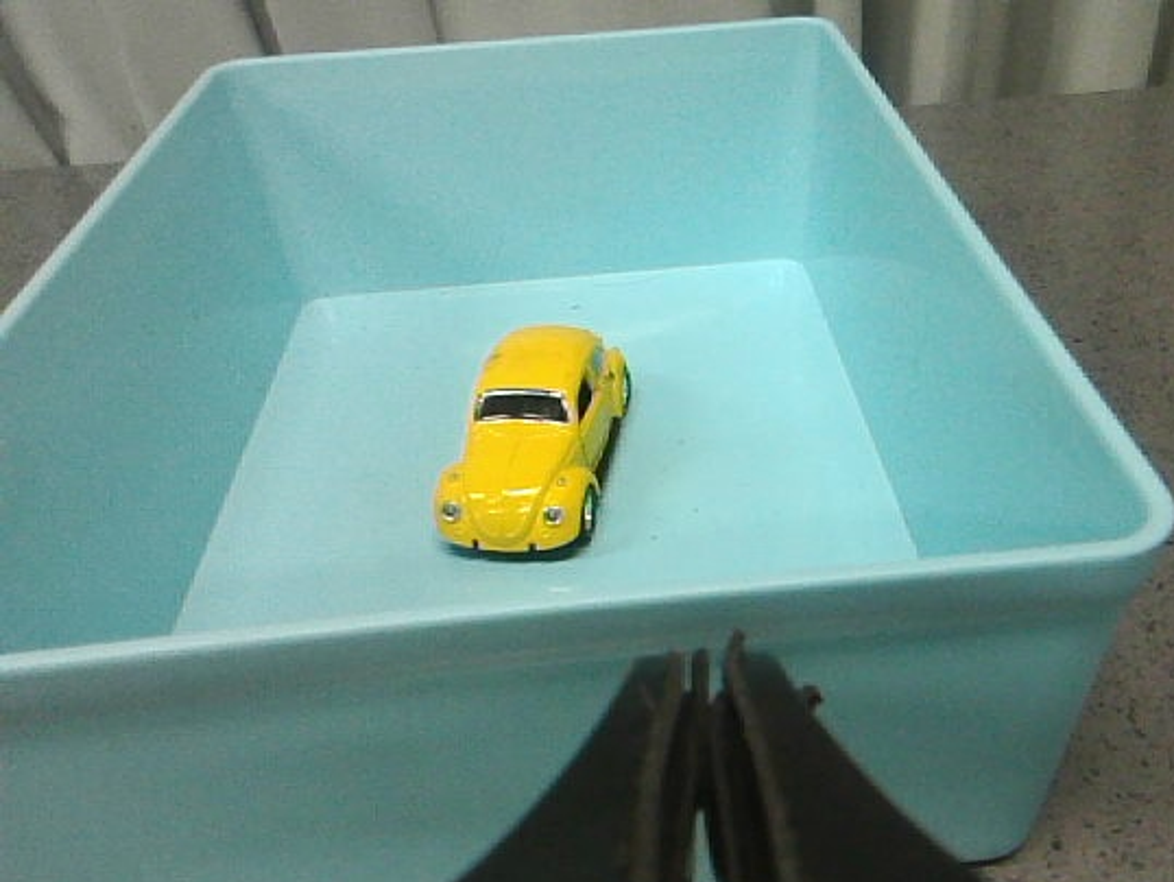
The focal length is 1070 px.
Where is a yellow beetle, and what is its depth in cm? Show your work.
Pixel: (520, 492)
Endpoints: (468, 423), (600, 459)
Size in the image = sqrt((600 - 468)^2 + (459 - 423)^2) = 137 px
Real size: about 4.3 cm
Distance = focal length * real size / size in the image = 1070 * 4.3 / 137 = 33.6 cm
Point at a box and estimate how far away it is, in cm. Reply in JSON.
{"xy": [278, 710], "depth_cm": 18.0}
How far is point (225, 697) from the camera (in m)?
0.18
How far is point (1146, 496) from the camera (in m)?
0.19
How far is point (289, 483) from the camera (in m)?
0.36
